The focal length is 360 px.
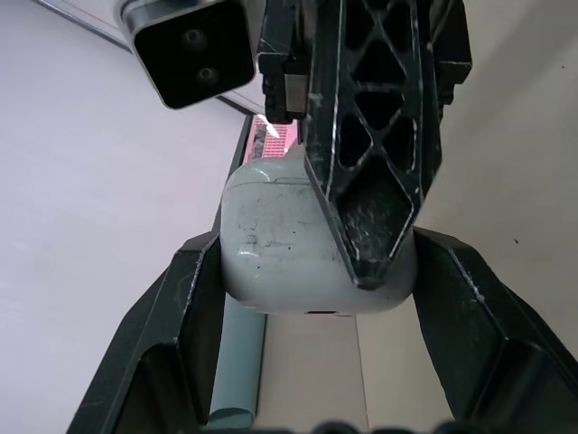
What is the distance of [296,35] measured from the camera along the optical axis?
0.332ft

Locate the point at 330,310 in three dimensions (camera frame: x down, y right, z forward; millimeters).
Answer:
(23, 10, 87)

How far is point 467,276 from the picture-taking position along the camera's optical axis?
0.069 m

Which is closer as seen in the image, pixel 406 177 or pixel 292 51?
pixel 406 177

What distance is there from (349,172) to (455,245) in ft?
0.100

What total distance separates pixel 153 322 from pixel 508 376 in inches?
2.49

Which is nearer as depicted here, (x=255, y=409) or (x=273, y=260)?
(x=273, y=260)

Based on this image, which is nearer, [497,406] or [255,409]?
[497,406]

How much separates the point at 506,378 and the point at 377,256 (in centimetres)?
3.1

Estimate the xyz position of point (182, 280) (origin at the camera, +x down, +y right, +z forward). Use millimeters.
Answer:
(13, -22, 71)

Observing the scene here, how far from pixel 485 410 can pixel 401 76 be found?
2.63 inches

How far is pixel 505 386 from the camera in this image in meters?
0.063

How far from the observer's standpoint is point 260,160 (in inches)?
3.77

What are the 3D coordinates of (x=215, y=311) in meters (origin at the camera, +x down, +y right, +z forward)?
(0.022, -0.018, 0.083)

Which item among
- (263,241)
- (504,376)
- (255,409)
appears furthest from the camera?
(255,409)

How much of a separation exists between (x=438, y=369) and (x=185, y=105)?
0.468 feet

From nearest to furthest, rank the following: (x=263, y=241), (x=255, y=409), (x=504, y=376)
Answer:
(x=504, y=376) < (x=263, y=241) < (x=255, y=409)

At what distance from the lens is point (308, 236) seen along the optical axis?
8.3 centimetres

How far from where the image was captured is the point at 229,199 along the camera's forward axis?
90mm

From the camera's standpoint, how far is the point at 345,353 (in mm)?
295

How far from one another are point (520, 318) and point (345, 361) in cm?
25.0

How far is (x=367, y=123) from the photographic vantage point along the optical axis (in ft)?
0.225

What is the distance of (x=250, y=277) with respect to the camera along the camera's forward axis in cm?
8.2
